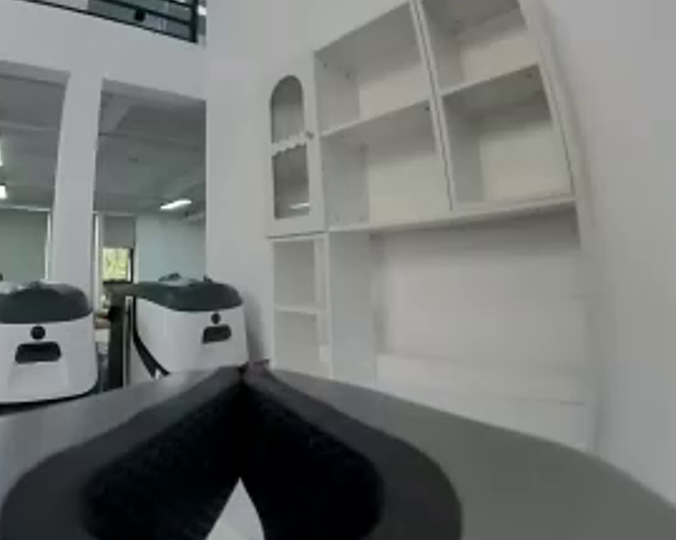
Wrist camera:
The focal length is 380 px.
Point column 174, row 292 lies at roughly 1.62 m from the camera.
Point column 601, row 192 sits 0.92 m from the camera.
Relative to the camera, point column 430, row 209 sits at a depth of 1.23 m.
